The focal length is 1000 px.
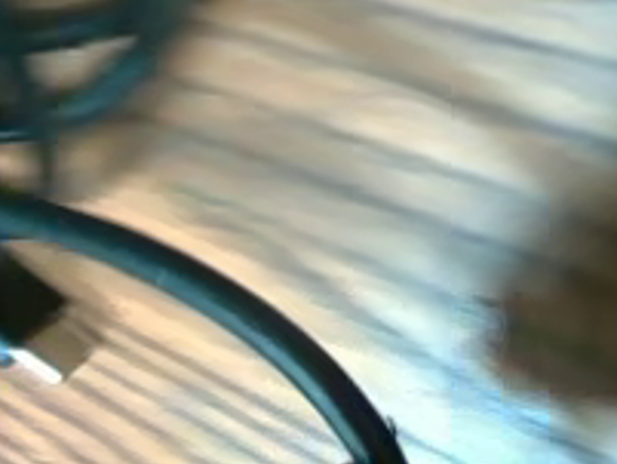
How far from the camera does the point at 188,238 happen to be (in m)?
0.125

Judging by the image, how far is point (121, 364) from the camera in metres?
0.141

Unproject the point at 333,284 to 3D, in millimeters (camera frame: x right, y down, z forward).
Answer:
(3, 6, 116)

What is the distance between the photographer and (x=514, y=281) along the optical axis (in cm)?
10.3

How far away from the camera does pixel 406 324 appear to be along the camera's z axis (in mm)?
113

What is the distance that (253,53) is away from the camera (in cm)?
11.0

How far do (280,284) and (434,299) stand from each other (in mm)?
20

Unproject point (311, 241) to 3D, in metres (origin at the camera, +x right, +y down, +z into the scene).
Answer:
(0.001, 0.001, 0.115)

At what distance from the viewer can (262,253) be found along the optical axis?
0.120 metres

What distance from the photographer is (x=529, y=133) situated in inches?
3.78

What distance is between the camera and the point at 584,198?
96mm

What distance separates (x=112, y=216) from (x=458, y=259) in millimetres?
48

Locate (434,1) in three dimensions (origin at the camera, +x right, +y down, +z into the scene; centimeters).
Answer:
(1.3, -2.3, 9.6)

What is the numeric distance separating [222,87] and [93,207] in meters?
0.028

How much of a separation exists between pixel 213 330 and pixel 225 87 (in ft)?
0.107

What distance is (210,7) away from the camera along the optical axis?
0.111 m
